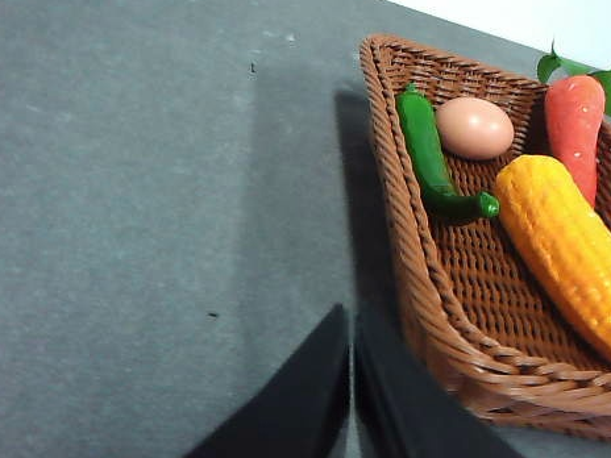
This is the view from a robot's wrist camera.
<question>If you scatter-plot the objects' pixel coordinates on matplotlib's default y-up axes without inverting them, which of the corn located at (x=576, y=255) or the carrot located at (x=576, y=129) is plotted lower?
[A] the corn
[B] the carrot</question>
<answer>B</answer>
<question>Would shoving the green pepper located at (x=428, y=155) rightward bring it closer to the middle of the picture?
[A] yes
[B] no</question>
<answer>B</answer>
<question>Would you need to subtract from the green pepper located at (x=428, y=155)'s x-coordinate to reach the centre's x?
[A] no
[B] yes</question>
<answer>B</answer>
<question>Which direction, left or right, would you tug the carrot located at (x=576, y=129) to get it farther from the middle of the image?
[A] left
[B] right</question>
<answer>B</answer>
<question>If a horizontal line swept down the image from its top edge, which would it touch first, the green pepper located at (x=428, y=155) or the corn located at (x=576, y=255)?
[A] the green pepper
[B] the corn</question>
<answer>A</answer>
